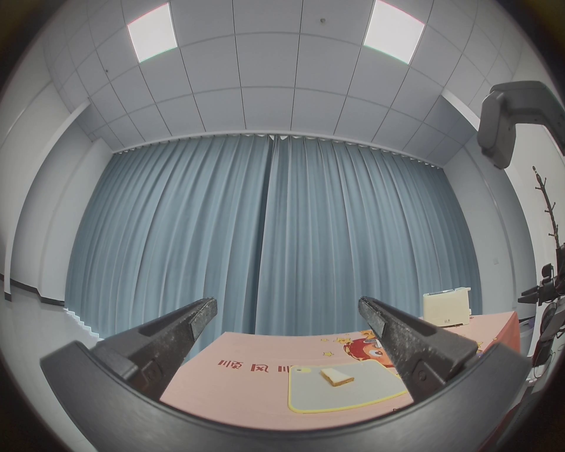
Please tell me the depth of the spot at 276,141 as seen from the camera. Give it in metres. Close to 1.840 metres.
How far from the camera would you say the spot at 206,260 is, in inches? It's roughly 48.3 inches from the lens.
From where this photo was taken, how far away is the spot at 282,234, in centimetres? 135.7 centimetres or so.
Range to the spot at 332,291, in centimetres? 118.4 centimetres or so.
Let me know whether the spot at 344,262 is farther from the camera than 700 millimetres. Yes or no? Yes
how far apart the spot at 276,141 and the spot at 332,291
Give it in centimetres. About 182.2 centimetres, straight-line.
